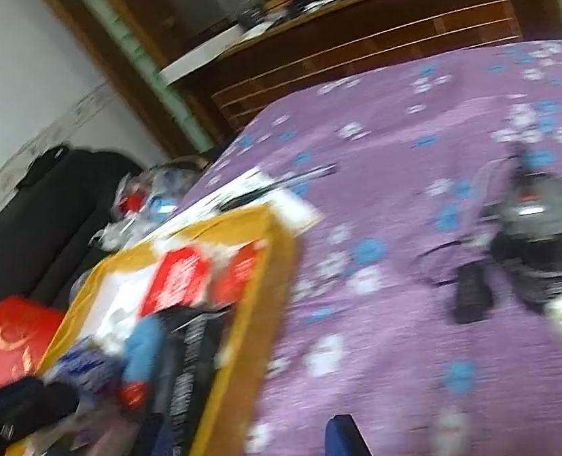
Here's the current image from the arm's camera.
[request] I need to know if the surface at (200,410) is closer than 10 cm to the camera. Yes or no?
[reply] No.
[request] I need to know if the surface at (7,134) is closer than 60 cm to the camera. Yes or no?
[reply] No.
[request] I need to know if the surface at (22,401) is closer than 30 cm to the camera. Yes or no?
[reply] Yes.
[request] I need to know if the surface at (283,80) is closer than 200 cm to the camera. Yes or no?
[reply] Yes.
